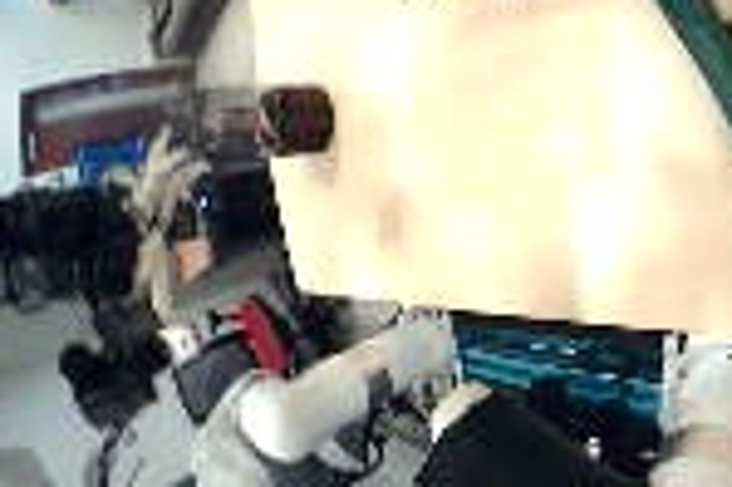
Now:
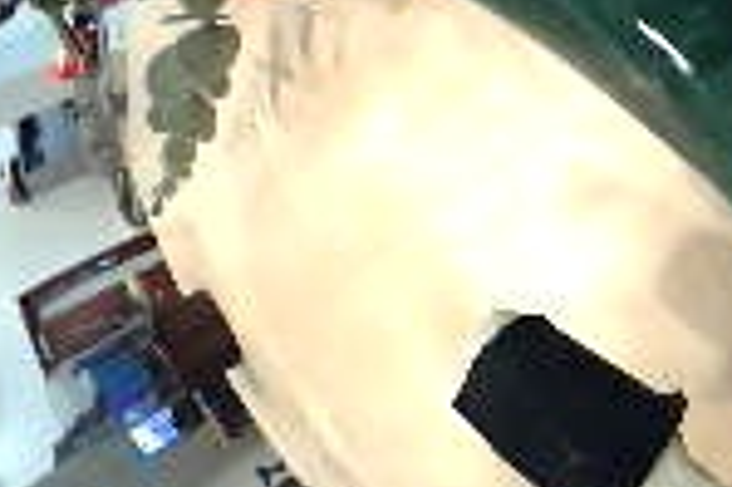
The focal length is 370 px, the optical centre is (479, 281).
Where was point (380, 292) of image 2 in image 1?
[539, 82]
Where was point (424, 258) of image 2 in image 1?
[576, 69]
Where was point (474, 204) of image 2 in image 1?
[610, 52]
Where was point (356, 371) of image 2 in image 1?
[484, 132]
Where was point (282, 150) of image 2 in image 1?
[509, 3]
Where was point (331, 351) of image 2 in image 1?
[469, 120]
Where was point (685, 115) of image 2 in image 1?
[684, 30]
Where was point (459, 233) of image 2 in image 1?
[598, 62]
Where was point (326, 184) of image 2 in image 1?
[534, 27]
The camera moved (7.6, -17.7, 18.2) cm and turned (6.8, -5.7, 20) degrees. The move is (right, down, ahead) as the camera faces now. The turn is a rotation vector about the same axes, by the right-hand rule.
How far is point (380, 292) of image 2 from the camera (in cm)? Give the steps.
In image 1: (539, 82)
Lens distortion: too large to triangulate
Estimated depth ≈ 17.5 cm
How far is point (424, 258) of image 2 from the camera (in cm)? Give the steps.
In image 1: (576, 69)
Lens distortion: too large to triangulate
Estimated depth ≈ 14.6 cm
